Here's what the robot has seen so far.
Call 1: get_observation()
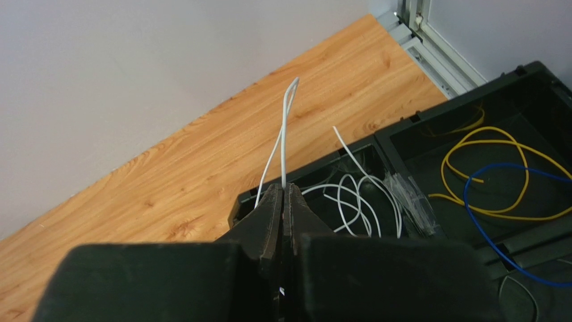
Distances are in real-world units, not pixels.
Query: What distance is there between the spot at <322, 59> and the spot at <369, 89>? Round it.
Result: I get 0.08 m.
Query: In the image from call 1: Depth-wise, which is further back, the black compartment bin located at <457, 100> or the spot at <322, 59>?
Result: The more distant is the spot at <322, 59>.
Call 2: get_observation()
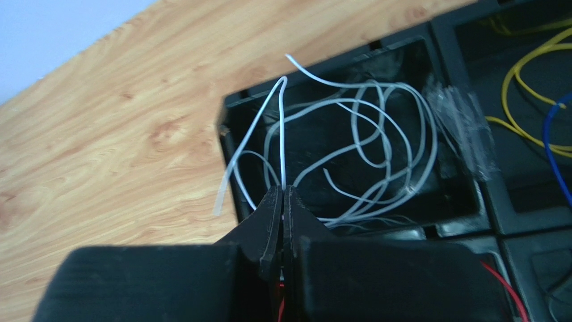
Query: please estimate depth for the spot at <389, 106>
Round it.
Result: I'd say 0.24 m.
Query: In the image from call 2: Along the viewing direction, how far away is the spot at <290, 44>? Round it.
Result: Maybe 0.27 m.
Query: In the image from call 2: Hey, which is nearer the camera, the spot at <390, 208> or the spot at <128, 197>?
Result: That would be the spot at <390, 208>.
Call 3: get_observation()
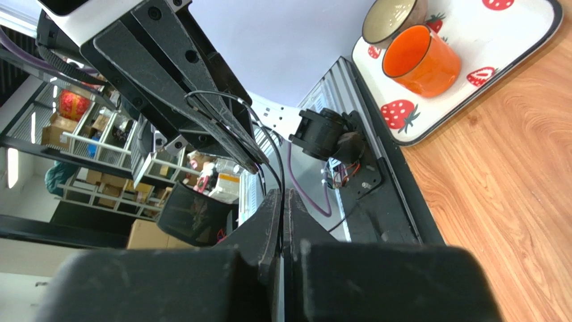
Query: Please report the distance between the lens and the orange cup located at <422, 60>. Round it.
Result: Depth: 0.41 m.
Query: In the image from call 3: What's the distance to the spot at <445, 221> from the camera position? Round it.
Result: Approximately 0.40 m.
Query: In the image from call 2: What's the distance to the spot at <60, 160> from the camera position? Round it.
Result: That's 0.38 m.
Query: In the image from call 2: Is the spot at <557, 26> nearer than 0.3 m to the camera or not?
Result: yep
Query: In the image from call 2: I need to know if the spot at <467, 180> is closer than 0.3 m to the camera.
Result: yep
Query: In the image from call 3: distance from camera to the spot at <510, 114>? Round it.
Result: It's 0.37 m away.
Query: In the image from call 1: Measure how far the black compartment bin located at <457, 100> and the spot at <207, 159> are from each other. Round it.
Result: It's about 0.30 m.
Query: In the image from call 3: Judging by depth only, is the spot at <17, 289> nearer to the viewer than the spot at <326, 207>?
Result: nope
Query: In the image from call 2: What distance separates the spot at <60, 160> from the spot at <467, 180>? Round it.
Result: I get 0.45 m.
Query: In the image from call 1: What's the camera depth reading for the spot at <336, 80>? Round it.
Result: It's roughly 0.37 m from the lens.
